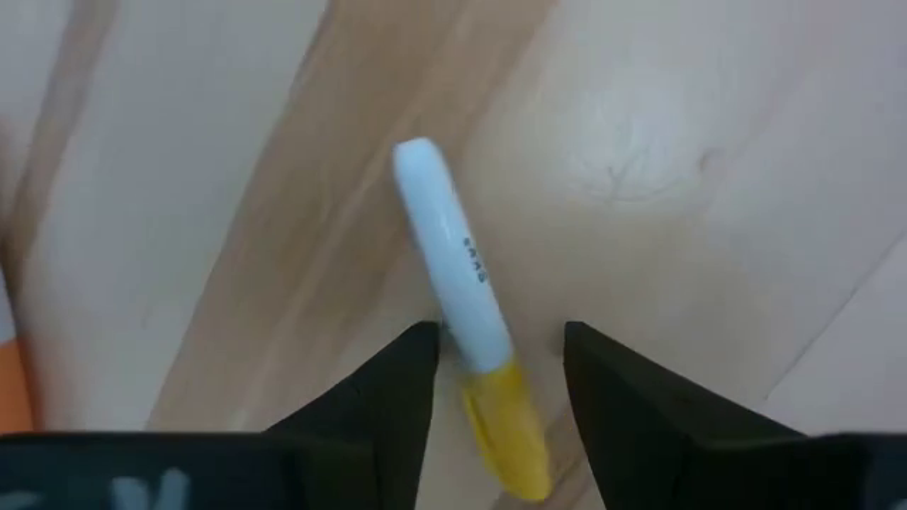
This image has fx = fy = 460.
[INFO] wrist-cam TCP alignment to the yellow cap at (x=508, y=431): Right: 1 millimetre, down: 15 millimetres
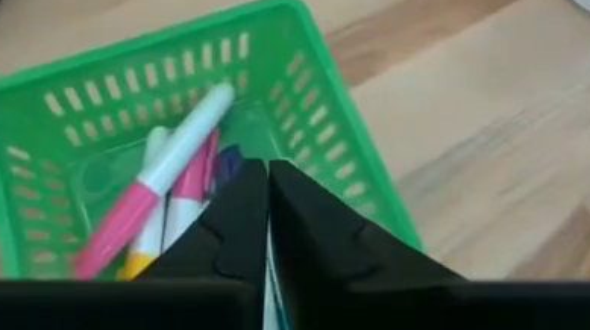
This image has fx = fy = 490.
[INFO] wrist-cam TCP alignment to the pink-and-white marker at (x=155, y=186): Left: 36 millimetres, down: 35 millimetres
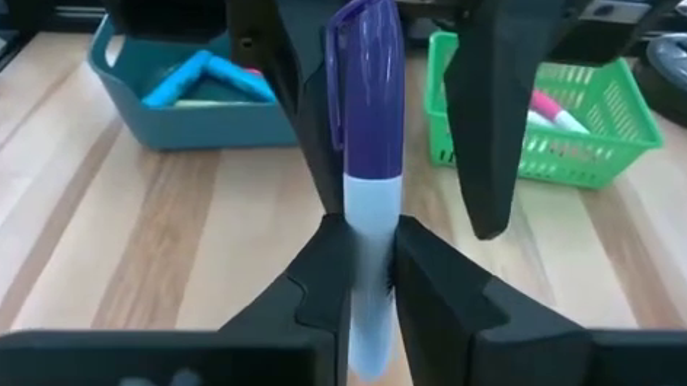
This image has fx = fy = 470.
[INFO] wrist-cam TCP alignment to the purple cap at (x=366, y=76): Left: 3 millimetres, up: 37 millimetres
